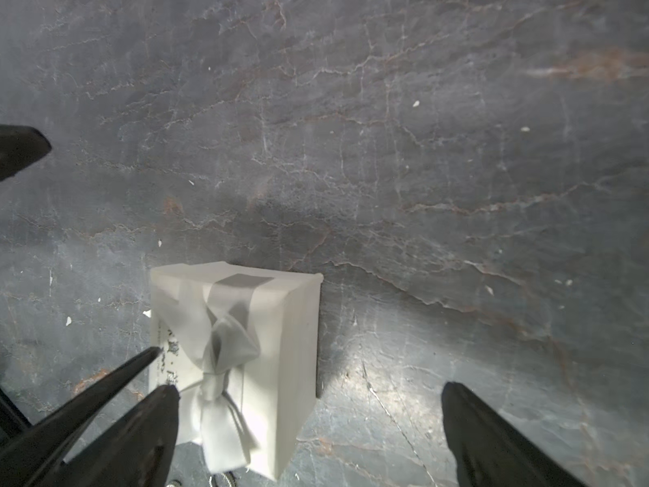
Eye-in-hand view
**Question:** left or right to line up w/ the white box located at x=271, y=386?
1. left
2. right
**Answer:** 1

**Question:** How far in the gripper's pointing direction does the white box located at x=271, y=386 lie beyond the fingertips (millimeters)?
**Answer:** 10 mm

